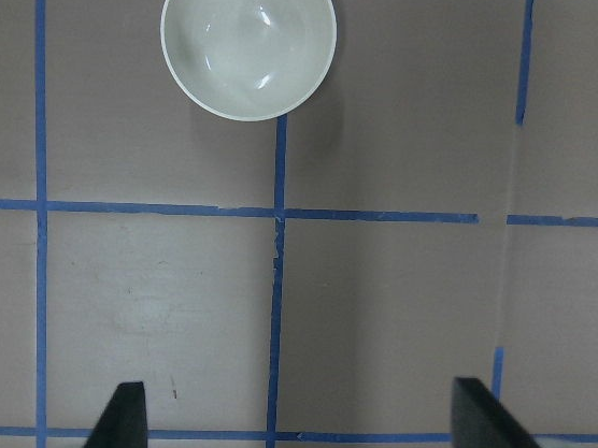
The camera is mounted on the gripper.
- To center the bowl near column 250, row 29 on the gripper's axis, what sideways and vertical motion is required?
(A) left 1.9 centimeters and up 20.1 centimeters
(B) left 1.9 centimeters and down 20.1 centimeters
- (A) left 1.9 centimeters and up 20.1 centimeters
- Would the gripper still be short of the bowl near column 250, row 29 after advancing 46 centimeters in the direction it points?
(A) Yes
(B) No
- (B) No
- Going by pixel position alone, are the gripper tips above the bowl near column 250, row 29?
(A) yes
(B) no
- (B) no
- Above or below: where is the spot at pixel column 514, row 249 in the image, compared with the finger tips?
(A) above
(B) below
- (A) above
